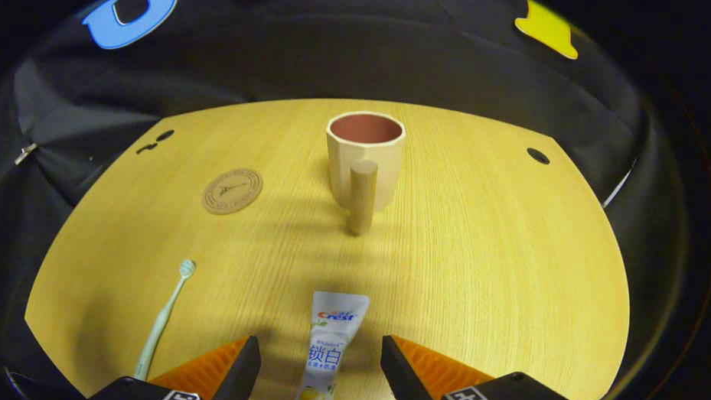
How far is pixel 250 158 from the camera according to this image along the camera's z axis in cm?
36.9

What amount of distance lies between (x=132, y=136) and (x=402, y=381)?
91.0 centimetres

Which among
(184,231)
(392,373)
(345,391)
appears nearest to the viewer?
(392,373)

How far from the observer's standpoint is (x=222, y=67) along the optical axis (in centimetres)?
42.3

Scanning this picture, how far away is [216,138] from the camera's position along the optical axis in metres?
0.429

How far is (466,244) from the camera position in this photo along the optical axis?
26.0cm

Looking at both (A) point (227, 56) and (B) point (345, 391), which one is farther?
(A) point (227, 56)

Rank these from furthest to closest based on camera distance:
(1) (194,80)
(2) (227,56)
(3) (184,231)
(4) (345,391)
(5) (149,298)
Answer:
1. (1) (194,80)
2. (2) (227,56)
3. (3) (184,231)
4. (5) (149,298)
5. (4) (345,391)

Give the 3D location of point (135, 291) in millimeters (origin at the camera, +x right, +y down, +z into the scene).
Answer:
(-265, 118, 189)

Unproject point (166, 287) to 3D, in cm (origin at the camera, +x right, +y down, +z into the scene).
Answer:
(-21.2, 10.7, 20.0)

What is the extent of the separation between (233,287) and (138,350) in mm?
155

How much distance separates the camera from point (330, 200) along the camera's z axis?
30.1cm

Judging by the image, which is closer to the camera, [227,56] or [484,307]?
[484,307]

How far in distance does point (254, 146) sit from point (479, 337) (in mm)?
447

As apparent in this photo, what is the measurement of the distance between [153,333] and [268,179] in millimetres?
271

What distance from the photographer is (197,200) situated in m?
0.301

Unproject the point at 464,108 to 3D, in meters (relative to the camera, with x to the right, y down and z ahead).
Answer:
(0.262, -0.249, 0.502)

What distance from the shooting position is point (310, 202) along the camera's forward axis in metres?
0.299

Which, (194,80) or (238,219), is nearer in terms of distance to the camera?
(238,219)

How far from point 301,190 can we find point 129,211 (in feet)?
1.013

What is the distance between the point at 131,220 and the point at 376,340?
0.404 m

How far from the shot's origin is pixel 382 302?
8.25 inches

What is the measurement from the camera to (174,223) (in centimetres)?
26.8
